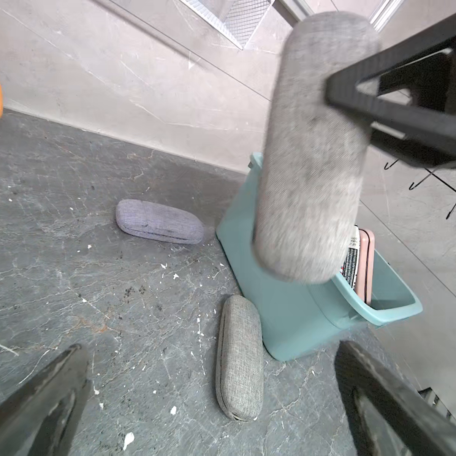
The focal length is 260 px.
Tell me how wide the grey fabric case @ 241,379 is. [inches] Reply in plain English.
The grey fabric case @ 241,379 has a width of 2.5 inches.
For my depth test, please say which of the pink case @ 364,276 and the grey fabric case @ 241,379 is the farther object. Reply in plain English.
Of the pink case @ 364,276 and the grey fabric case @ 241,379, the camera is farther from the pink case.
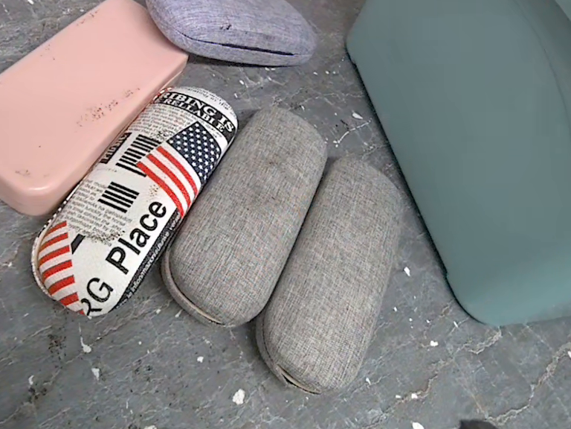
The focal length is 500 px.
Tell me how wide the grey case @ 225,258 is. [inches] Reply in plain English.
The grey case @ 225,258 has a width of 2.3 inches.
